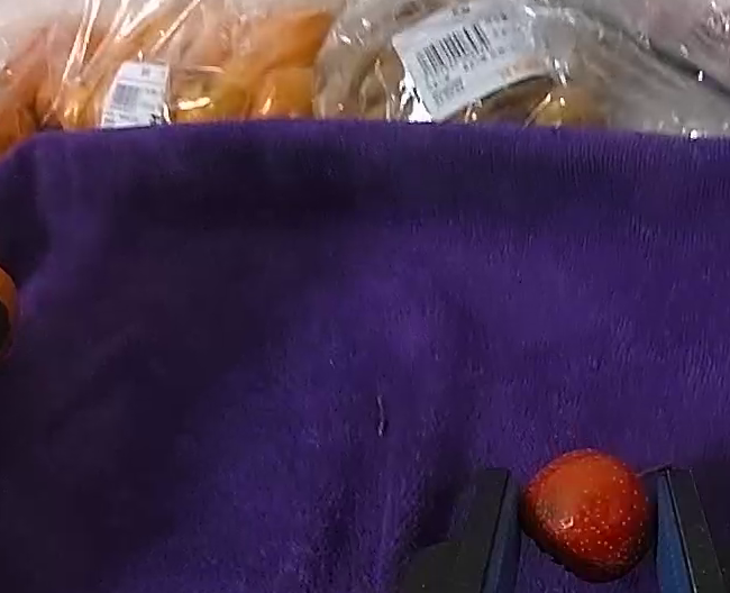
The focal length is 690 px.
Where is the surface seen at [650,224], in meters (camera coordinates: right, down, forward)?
(0.073, -0.019, 0.166)

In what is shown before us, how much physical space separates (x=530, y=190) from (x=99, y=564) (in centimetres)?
15.7

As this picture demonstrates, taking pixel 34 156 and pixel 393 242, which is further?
pixel 34 156

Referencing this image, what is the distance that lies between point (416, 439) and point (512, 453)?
0.02 m

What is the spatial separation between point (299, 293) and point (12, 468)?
114 mm

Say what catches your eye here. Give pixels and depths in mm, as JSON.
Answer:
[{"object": "small red fruit", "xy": [587, 514], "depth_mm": 99}]

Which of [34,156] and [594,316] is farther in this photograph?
[34,156]

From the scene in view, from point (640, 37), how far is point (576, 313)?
0.293 ft

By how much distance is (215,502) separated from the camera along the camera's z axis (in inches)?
6.73

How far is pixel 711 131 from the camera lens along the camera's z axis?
177 millimetres

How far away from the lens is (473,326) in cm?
17.9

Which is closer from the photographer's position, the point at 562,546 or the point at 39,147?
the point at 562,546

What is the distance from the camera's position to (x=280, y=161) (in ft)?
0.72

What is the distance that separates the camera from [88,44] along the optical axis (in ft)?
1.07

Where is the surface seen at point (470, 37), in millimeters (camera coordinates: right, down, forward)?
(31, -86, 218)

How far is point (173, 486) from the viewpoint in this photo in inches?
7.04

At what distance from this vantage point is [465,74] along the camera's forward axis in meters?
0.21

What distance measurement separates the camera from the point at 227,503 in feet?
0.56
